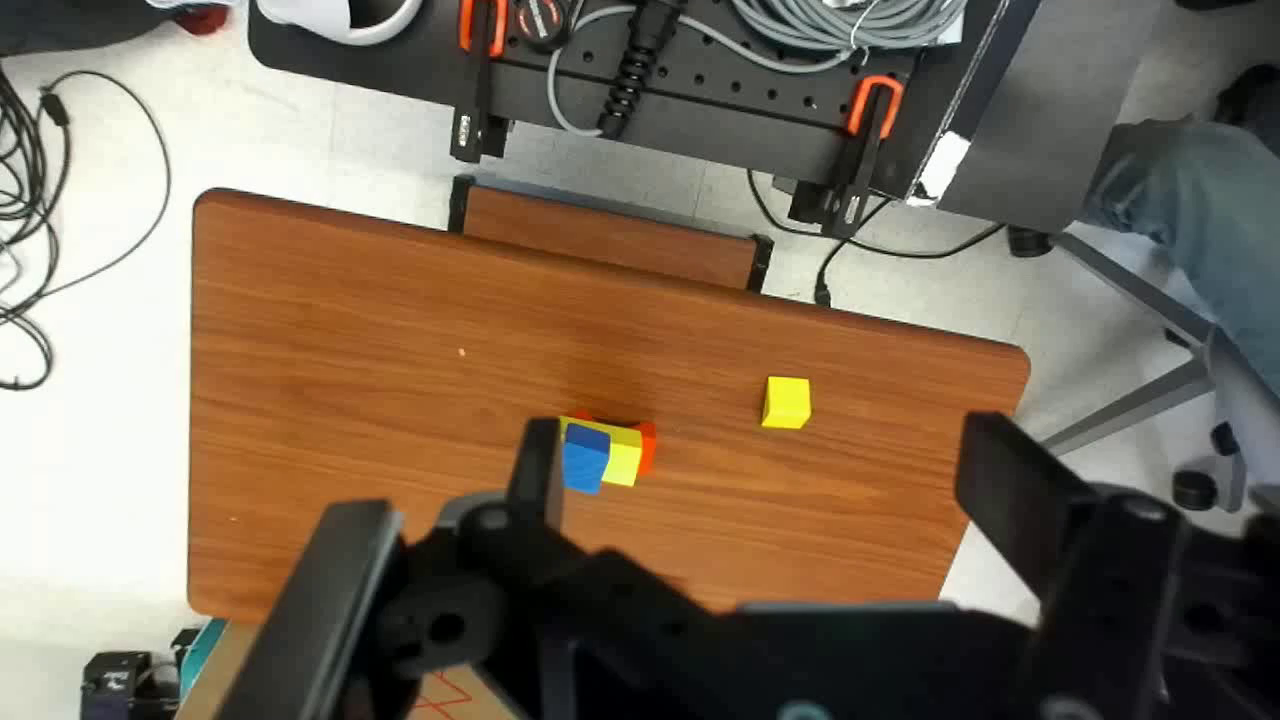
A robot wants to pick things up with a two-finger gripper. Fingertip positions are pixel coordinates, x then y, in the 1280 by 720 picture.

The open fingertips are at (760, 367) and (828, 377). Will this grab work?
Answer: No

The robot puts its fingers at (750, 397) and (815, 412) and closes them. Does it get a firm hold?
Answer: Yes

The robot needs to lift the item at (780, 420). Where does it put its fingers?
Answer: [[749, 397], [815, 412]]

